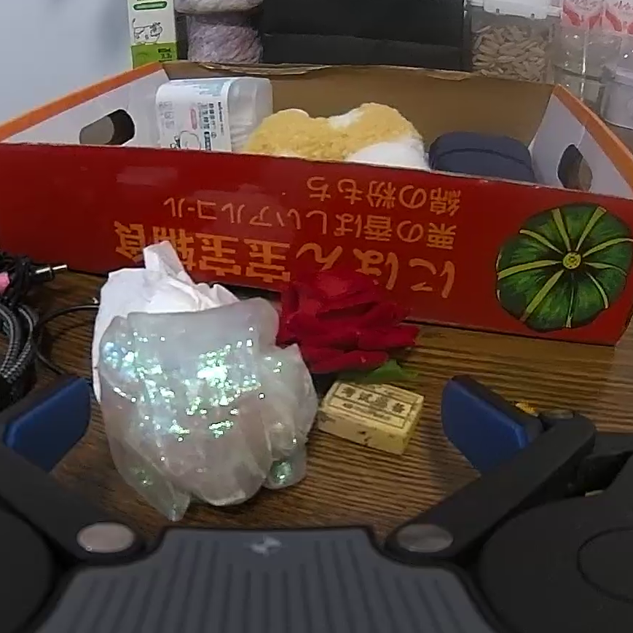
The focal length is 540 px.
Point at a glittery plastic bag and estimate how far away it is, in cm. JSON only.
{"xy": [202, 395], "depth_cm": 12.9}
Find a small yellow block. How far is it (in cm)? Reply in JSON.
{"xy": [371, 415], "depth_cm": 17.1}
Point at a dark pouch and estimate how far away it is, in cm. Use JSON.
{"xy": [482, 160], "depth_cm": 30.9}
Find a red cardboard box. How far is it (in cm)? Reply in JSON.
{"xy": [238, 213], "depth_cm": 22.6}
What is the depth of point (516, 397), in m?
0.19
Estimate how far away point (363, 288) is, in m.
0.19
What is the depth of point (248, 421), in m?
0.13
